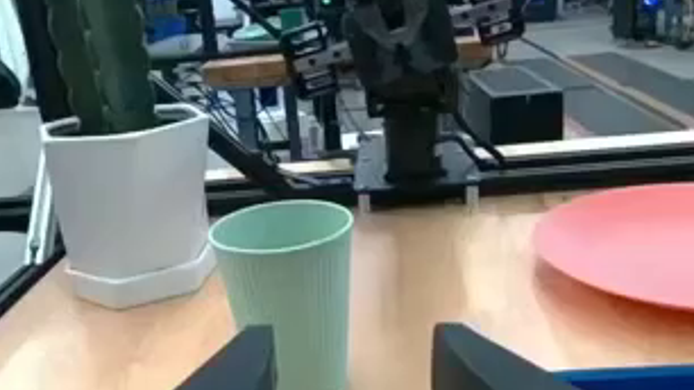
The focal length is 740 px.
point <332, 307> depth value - 15.7 in
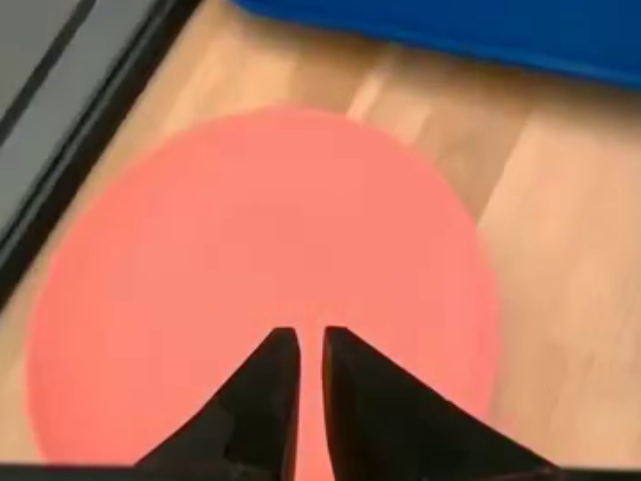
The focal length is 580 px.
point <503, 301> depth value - 11.4 in
